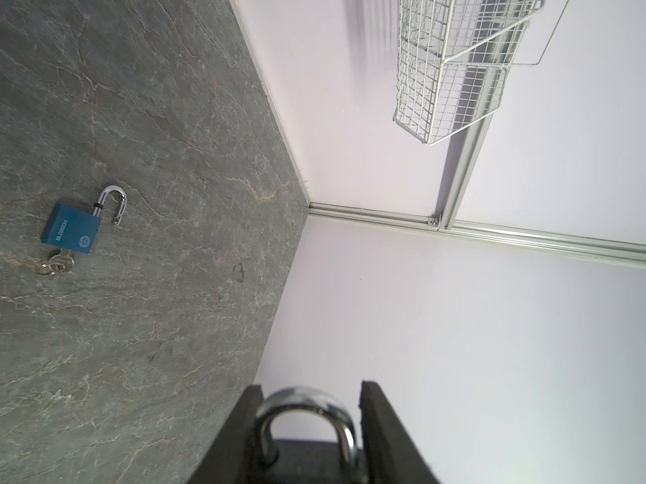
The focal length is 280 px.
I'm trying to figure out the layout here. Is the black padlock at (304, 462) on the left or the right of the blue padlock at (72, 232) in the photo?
right
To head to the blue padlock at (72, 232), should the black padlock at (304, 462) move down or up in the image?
up
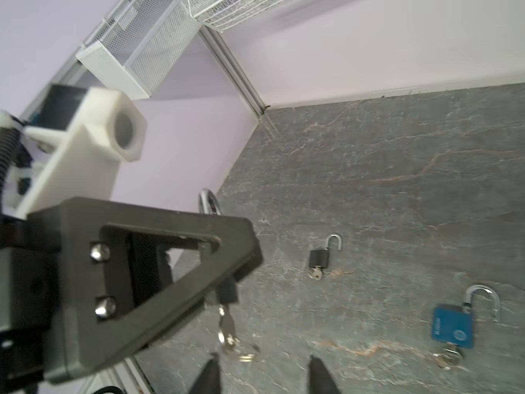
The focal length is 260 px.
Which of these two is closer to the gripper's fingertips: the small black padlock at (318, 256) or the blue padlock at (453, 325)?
the blue padlock
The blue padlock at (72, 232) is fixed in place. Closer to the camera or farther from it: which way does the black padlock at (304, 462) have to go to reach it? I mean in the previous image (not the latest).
farther
